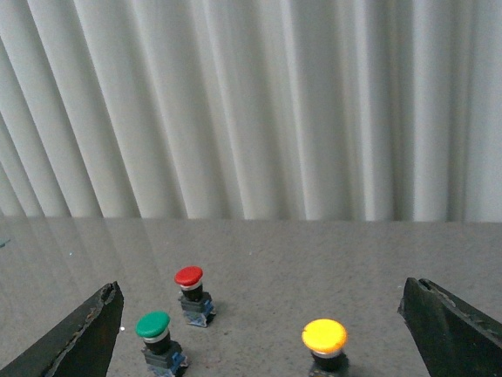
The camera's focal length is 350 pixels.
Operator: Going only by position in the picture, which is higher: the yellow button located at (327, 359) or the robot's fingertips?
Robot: In the picture, the robot's fingertips appear higher than the yellow button located at (327, 359).
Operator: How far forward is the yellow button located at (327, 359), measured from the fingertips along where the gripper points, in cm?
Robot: Something like 12.5 cm.
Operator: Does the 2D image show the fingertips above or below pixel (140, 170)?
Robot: In the 2D image, the fingertips are below pixel (140, 170).
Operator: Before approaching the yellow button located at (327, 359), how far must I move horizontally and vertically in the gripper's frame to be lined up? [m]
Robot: Shift 0.084 m to the right and 0.196 m down.
